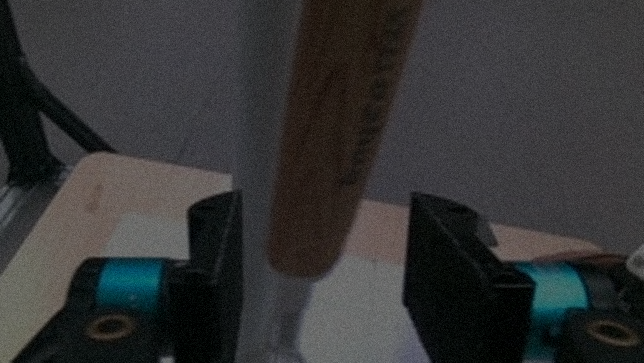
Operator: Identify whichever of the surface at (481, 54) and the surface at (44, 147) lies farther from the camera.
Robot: surface at (481, 54)
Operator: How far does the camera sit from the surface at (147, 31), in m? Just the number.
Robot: 1.99
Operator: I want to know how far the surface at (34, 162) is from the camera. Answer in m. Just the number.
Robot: 1.34
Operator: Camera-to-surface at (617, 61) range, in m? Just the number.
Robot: 2.27
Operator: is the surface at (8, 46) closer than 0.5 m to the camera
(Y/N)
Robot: N
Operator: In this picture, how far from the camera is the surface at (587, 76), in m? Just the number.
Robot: 2.15
